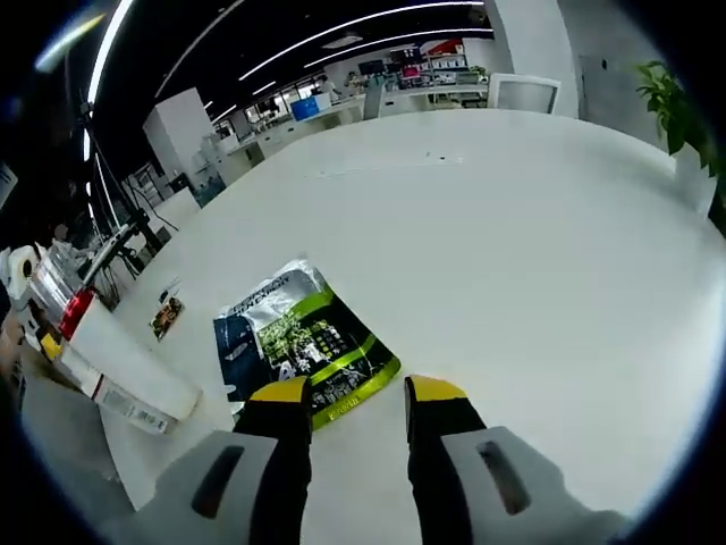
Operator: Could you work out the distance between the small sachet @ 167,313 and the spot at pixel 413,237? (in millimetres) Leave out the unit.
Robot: 326
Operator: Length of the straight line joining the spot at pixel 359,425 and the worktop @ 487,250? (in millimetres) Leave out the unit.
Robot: 155
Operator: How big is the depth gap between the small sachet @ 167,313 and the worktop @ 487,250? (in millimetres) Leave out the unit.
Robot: 74
